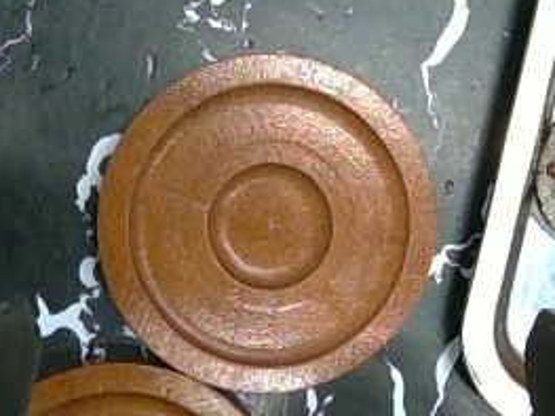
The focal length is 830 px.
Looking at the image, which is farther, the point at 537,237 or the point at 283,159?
the point at 537,237

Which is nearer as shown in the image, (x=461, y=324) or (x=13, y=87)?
(x=13, y=87)

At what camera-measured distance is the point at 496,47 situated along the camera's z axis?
0.932ft

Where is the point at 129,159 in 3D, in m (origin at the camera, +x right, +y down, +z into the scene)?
(-0.046, -0.015, 0.257)

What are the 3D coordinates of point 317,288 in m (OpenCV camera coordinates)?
(0.013, 0.026, 0.271)

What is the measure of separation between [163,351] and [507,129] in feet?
0.45

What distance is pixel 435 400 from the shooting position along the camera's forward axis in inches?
11.37

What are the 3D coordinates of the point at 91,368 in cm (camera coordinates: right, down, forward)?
(-5.8, 5.0, 25.9)

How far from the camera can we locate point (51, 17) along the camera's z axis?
0.856ft

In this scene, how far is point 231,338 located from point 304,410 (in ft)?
0.13

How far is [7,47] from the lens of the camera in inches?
10.22

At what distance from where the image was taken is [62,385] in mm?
258

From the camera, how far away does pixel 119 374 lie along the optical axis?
0.26m

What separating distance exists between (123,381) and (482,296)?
123mm

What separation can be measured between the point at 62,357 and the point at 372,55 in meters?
0.14

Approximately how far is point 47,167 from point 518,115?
0.513 feet

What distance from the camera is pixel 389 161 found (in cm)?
27.1

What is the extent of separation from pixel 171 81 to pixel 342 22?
0.06 m

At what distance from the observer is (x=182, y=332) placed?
10.41 inches

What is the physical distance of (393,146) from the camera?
0.27m
